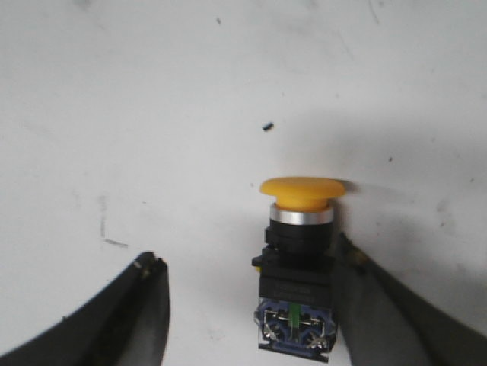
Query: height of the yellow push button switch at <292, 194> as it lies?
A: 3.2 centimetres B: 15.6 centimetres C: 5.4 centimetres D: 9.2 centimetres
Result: A
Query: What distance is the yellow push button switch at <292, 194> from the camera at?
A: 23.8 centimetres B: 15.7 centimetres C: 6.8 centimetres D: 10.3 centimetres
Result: B
